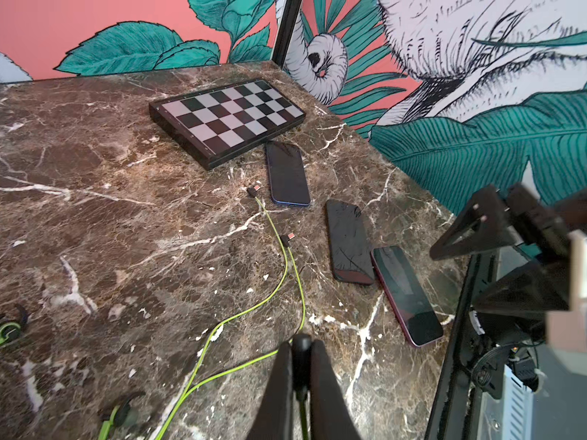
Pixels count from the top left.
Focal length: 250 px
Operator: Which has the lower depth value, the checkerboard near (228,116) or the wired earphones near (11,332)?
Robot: the wired earphones
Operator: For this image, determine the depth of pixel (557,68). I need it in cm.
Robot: 42.3 centimetres
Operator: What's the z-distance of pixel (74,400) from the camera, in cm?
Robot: 21.6 centimetres
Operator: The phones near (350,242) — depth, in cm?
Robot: 41.2 centimetres
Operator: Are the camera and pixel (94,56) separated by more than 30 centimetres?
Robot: yes
